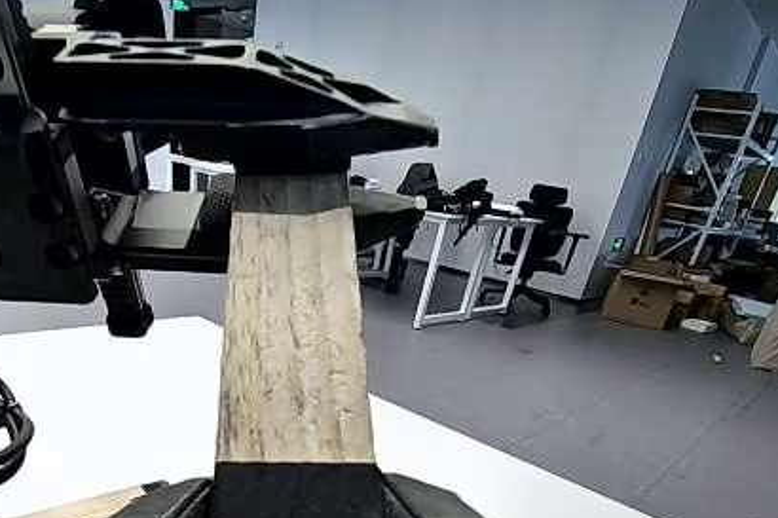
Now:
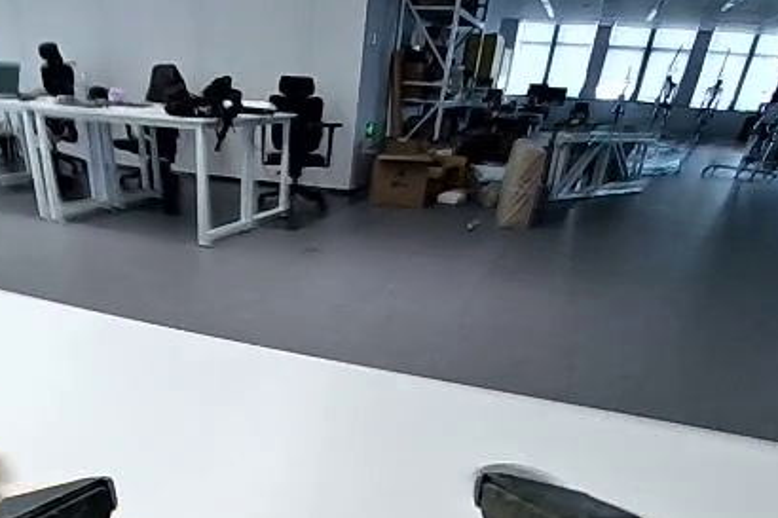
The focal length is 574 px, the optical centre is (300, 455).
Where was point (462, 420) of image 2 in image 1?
out of view
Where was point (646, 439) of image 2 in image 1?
out of view
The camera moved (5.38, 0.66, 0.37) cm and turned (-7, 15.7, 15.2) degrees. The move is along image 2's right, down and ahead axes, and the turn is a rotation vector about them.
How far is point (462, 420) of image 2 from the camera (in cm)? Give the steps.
Match in image 1: out of view, so can't triangulate
Estimated depth: about 43.2 cm
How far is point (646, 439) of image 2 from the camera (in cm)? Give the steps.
Match in image 1: out of view, so can't triangulate
Estimated depth: about 41.2 cm
